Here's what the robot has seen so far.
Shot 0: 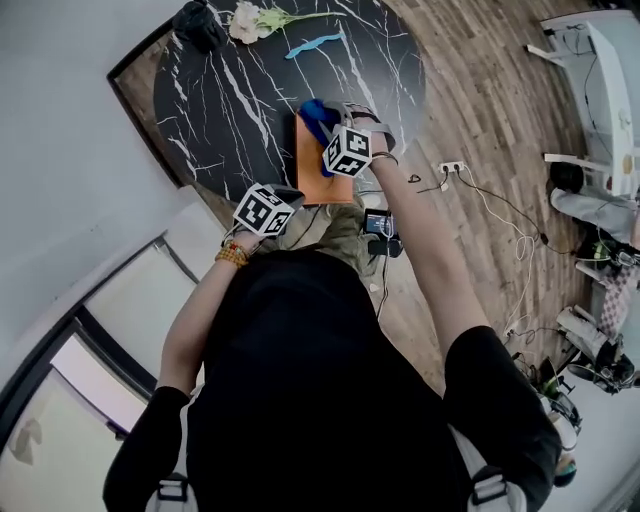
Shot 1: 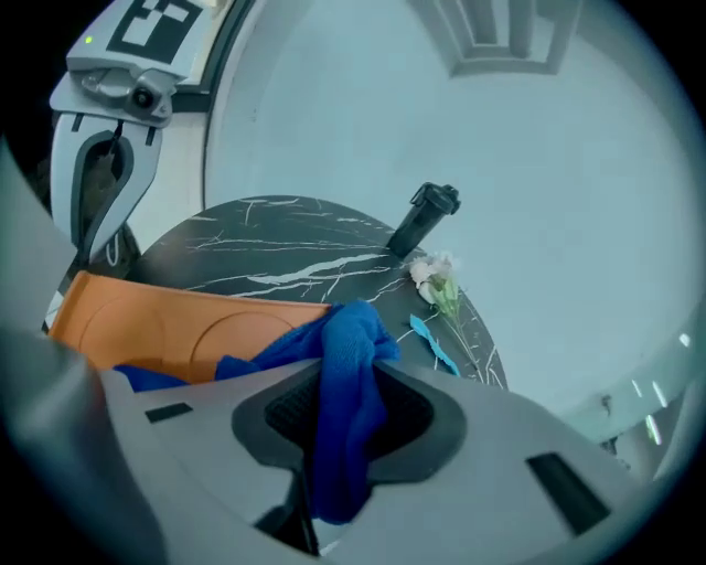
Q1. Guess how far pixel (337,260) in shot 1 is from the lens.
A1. 31.7 cm

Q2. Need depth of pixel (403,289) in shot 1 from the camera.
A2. 35.6 cm

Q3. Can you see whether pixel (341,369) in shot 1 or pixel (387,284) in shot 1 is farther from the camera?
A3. pixel (387,284) in shot 1

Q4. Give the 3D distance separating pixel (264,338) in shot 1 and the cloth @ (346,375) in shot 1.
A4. 6.7 cm

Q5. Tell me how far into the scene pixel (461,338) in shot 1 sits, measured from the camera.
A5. 34.3 cm

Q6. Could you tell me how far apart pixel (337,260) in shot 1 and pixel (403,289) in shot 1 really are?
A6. 15.7 cm

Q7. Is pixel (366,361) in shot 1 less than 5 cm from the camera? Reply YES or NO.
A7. NO

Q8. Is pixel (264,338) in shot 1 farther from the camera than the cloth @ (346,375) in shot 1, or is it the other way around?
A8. pixel (264,338) in shot 1

